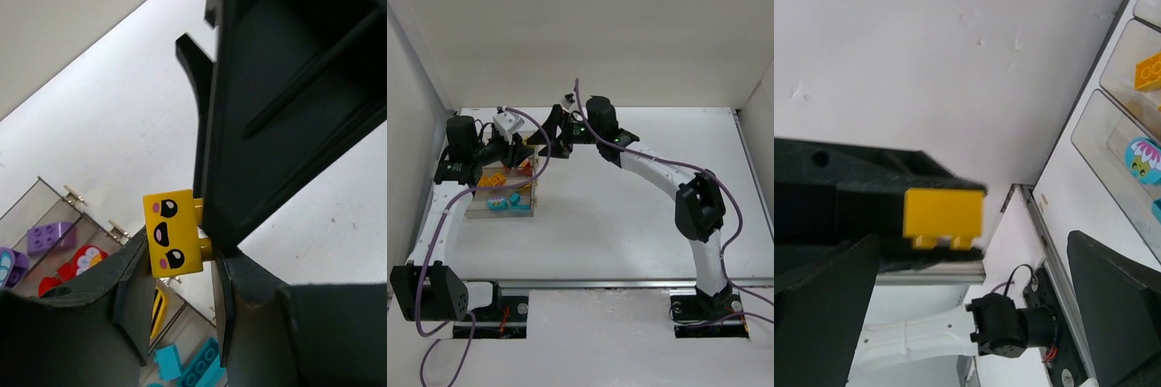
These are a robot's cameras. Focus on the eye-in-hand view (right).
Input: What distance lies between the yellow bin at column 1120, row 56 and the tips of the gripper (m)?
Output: 0.413 metres
